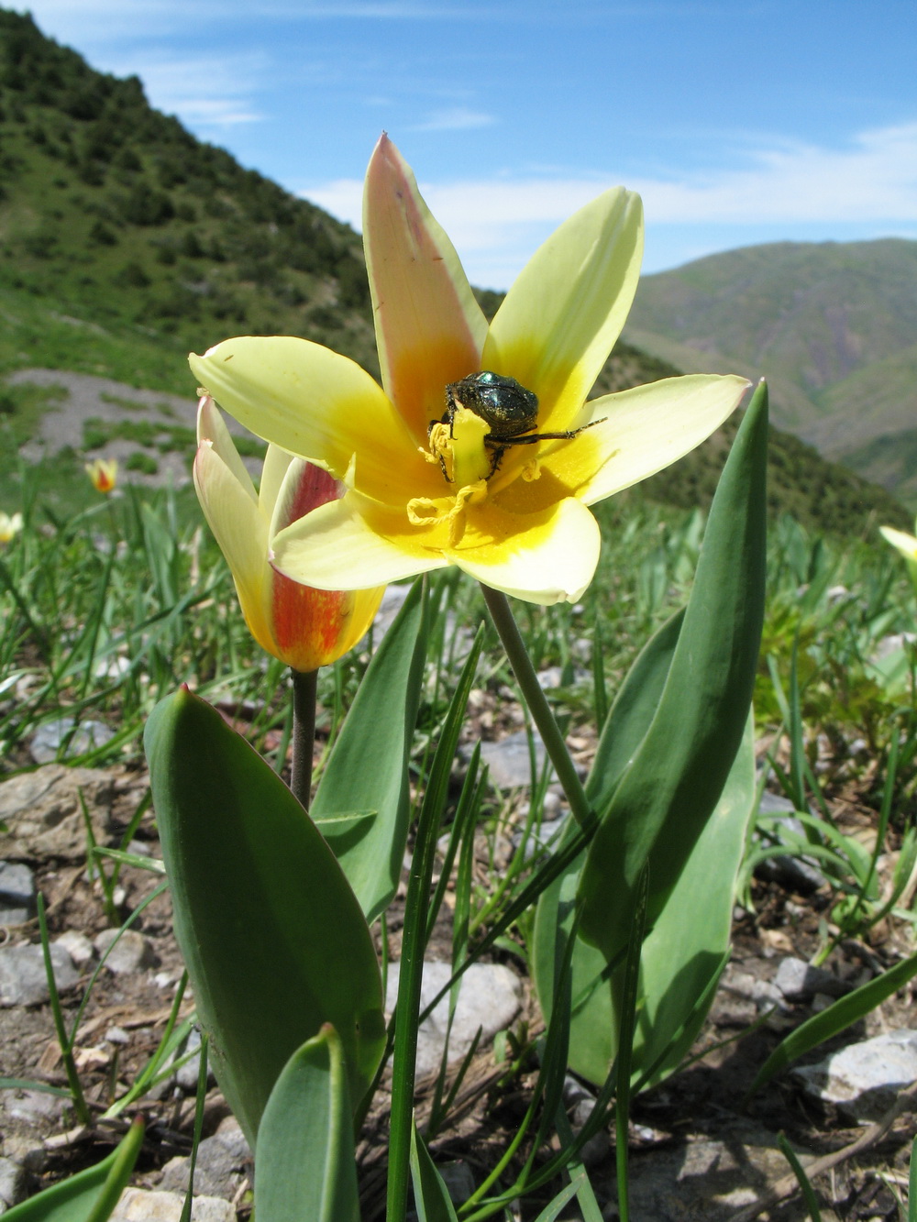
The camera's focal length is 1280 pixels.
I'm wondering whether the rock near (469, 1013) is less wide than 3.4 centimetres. Yes
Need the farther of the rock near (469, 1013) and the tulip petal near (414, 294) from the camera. The rock
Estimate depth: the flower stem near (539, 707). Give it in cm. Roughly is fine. 18 centimetres
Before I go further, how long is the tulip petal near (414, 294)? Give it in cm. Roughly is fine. 5 centimetres
